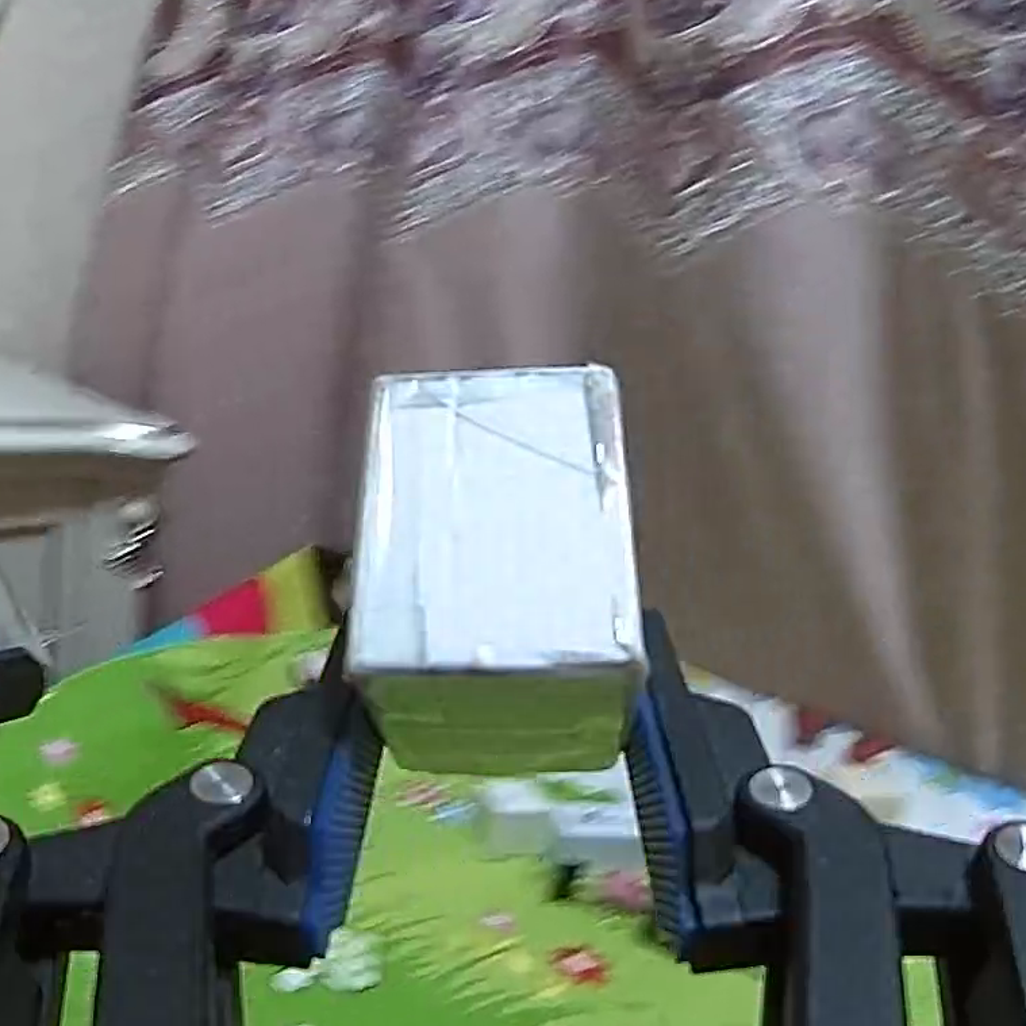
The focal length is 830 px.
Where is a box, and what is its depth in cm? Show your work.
Position in the image: (496, 615)
Edges: (353, 581), (635, 566)
Apparent size = √((635 - 353)² + (581 - 566)²) = 282 px
Physical size ≈ 3.3 cm
Depth = focal length × physical size / apparent size = 830 × 3.3 / 282 = 9.7 cm
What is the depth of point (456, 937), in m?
0.403
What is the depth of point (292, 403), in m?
0.899
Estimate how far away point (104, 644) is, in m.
0.708
